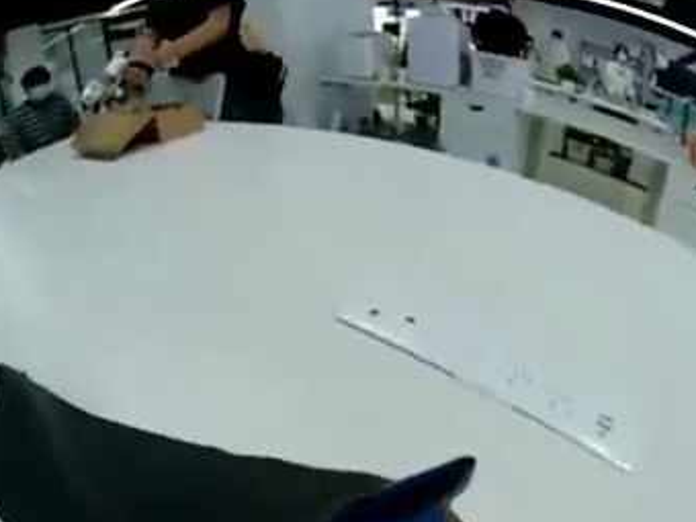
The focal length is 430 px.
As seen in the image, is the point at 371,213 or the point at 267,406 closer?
the point at 267,406

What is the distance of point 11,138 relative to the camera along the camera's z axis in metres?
2.071

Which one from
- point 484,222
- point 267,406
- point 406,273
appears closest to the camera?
point 267,406

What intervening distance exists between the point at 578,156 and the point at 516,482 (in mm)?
4609

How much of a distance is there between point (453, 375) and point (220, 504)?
211 mm

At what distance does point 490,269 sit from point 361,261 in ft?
0.504

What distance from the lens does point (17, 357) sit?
1.130 feet

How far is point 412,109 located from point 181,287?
3053 mm

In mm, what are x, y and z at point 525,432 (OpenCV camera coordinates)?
(140, 121, 293)

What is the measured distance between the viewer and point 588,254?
558 millimetres

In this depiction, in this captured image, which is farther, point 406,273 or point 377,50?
point 377,50

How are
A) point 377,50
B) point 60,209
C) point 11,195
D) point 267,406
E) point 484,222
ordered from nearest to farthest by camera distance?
1. point 267,406
2. point 484,222
3. point 60,209
4. point 11,195
5. point 377,50

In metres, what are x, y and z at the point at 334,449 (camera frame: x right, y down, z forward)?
(-0.007, 0.128, 0.277)

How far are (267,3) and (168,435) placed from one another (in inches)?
98.78

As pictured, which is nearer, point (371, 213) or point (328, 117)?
point (371, 213)

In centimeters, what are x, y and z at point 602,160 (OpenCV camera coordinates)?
(264.8, -117.5, 389.3)

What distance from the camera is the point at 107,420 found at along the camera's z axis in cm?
28.2

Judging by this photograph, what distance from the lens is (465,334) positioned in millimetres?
391

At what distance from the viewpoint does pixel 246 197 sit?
0.676 meters

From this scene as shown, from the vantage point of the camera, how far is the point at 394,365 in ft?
1.161

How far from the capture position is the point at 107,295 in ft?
1.445

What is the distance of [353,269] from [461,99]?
193.3 centimetres

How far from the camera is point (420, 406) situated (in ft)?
1.032
